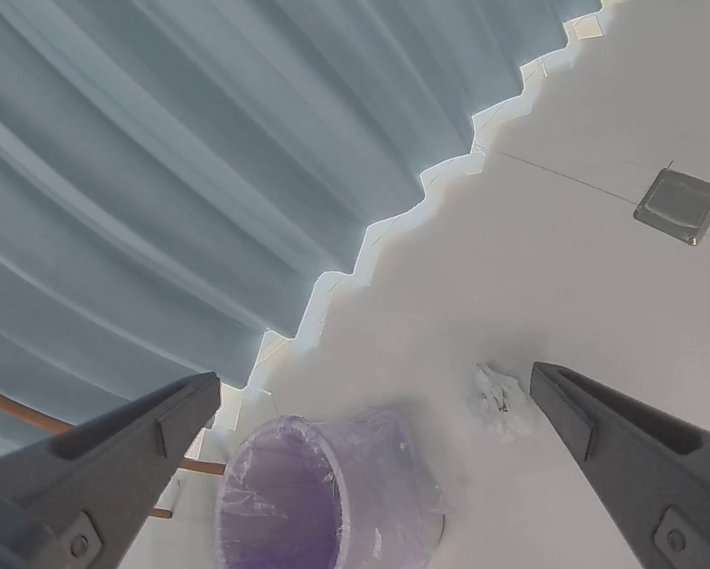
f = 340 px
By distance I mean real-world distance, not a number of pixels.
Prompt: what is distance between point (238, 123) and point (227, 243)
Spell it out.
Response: twenty-six centimetres

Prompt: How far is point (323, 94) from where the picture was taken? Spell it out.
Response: fifty-four centimetres

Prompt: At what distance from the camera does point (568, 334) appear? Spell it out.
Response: forty-five centimetres

